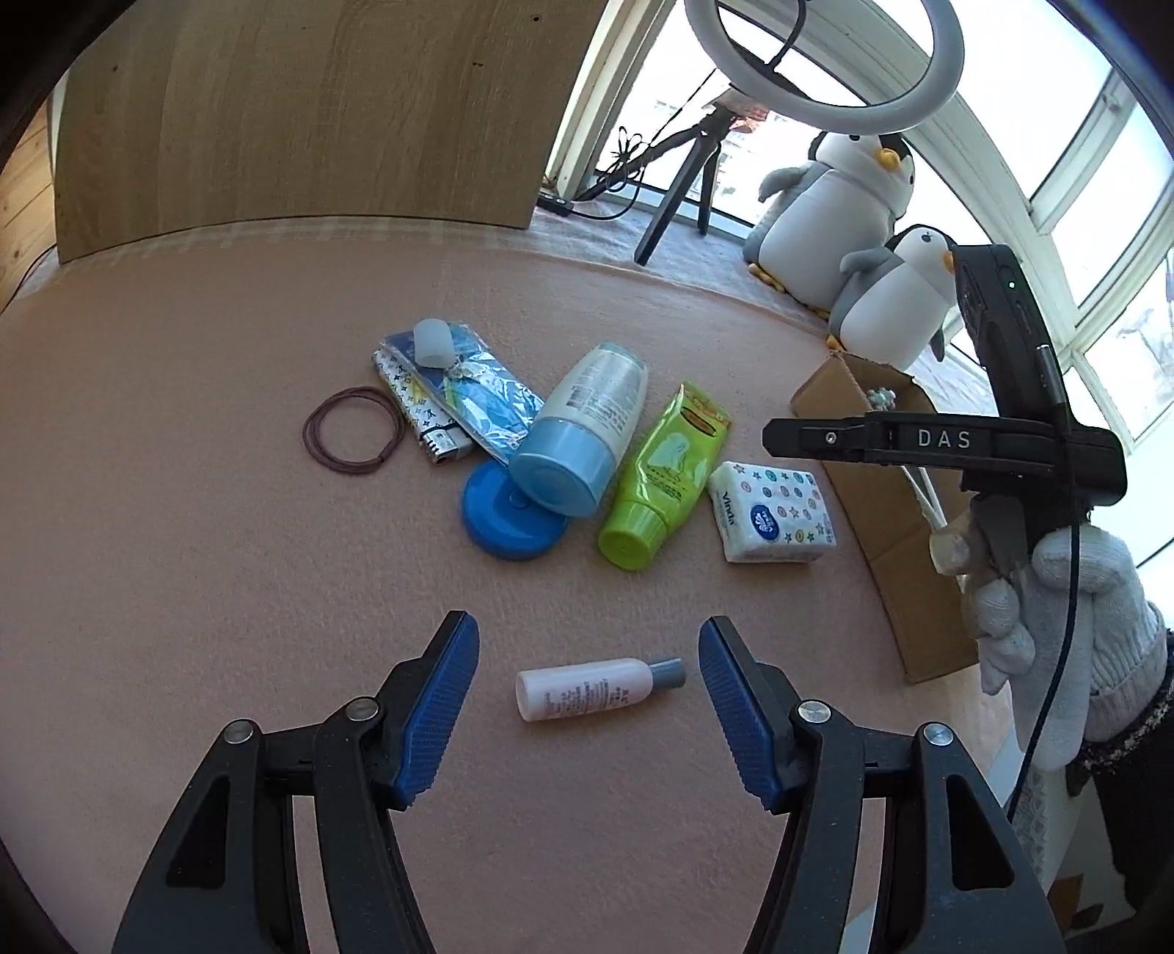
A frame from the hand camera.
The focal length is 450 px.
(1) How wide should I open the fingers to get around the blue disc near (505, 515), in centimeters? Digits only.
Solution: 3.1
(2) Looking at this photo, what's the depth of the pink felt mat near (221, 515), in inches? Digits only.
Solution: 6.2
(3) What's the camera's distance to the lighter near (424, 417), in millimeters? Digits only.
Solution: 211
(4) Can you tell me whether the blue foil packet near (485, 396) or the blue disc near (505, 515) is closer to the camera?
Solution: blue disc
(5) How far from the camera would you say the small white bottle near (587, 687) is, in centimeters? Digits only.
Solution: 16.4
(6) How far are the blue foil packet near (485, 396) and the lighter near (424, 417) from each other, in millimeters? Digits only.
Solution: 35
